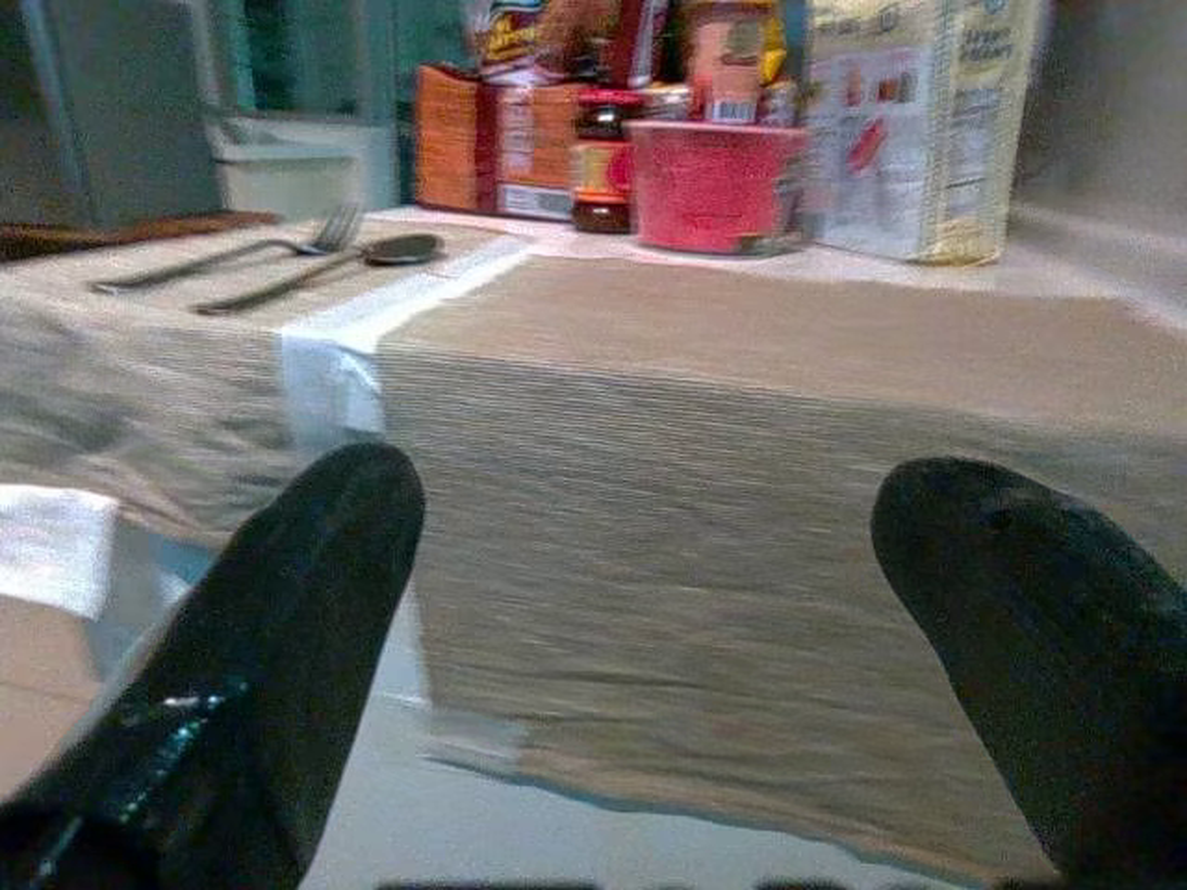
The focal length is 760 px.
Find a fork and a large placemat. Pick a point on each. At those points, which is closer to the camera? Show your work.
Fork: at (340, 230), depth ≈ 46.8 cm
Large placemat: at (653, 449), depth ≈ 25.2 cm
Compare the depths: 25.2 < 46.8
Answer: large placemat
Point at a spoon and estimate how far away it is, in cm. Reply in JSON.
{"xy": [405, 249], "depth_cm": 42.7}
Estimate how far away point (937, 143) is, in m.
0.495
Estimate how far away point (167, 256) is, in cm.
39.2
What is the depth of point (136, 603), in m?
0.354
